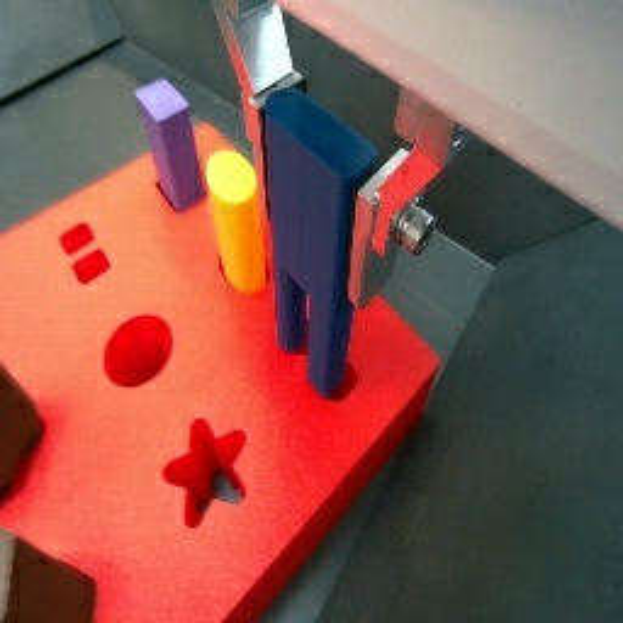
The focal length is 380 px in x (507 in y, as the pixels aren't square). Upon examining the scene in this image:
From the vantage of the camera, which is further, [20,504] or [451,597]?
[20,504]

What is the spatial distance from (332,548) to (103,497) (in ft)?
0.370

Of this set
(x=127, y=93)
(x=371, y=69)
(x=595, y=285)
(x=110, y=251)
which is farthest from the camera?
(x=127, y=93)

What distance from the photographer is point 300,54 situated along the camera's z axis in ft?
1.061

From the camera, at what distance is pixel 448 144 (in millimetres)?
92

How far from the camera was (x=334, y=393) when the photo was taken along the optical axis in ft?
0.625

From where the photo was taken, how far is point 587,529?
12.6cm

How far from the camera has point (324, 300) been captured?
0.142 m

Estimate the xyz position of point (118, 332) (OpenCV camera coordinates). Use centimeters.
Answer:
(-10.2, 0.9, 20.7)

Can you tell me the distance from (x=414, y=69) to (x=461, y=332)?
0.215 m

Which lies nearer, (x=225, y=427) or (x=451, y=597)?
(x=451, y=597)

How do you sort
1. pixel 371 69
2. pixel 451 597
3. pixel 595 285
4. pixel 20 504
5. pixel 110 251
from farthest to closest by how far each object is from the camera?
pixel 371 69 → pixel 110 251 → pixel 595 285 → pixel 20 504 → pixel 451 597

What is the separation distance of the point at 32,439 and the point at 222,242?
113mm

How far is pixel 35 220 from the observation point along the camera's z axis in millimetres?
248

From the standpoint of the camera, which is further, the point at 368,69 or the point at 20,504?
the point at 368,69

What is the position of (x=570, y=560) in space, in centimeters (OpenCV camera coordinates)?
(8.7, 6.1, 12.3)

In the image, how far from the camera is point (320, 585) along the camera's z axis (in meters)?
0.191

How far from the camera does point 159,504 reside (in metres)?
0.162

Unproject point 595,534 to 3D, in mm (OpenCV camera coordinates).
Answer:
(95, 55, 123)

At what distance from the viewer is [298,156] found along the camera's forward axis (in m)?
0.117

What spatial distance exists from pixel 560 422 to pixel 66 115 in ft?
1.568

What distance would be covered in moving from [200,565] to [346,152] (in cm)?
13.0

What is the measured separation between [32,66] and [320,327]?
469 millimetres
